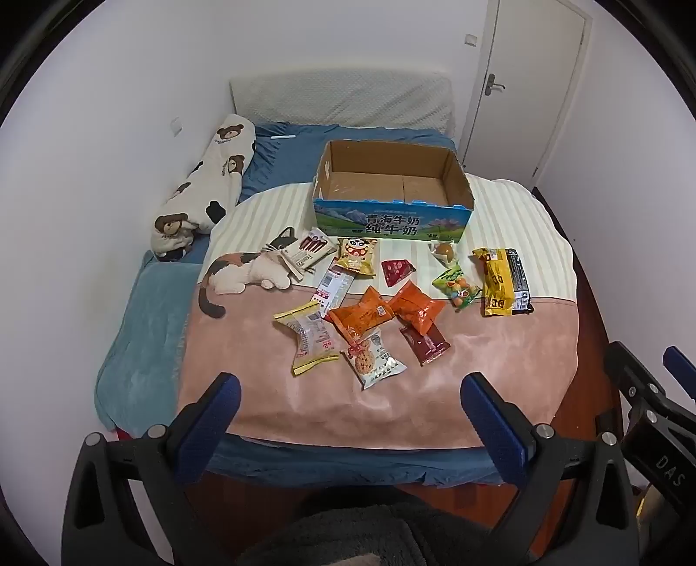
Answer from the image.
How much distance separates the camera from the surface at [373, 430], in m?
Around 0.438 m.
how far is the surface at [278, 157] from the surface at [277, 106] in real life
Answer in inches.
~21.3 in
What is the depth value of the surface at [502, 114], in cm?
Looks like 150.5 cm.
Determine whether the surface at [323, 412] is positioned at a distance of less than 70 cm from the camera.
Yes
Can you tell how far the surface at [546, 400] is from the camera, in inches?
Roughly 16.5 in.
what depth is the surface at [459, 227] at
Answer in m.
Roughly 0.540 m.
